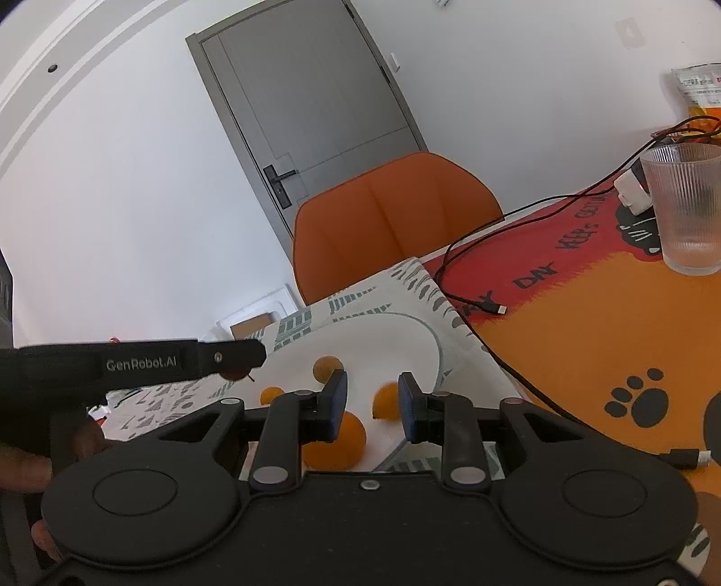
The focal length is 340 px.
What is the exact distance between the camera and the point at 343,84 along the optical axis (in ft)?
4.742

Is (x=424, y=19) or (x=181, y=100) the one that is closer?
(x=424, y=19)

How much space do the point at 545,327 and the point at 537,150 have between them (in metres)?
0.768

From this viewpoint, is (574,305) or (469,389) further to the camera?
(574,305)

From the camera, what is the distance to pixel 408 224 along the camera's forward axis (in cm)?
76.1

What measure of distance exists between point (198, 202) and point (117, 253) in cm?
61.5

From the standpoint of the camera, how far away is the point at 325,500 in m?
0.050

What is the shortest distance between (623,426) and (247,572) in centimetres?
18.4

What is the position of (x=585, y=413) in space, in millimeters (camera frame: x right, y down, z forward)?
(122, 65, 155)

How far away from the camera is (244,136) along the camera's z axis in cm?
145.9

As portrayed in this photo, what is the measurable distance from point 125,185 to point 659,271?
2.094m

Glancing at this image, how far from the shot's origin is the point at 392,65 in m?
1.366

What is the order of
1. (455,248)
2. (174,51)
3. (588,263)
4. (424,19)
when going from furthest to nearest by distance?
(174,51) > (424,19) > (455,248) > (588,263)

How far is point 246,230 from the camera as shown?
1609 mm

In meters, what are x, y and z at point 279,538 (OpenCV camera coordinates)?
(-0.014, 0.037, 0.041)

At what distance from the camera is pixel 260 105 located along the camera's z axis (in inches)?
55.96

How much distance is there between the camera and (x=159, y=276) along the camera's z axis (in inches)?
63.23

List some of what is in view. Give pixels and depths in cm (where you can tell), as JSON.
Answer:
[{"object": "orange mat", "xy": [586, 325], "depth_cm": 21.7}, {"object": "ribbed glass", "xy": [687, 208]}]
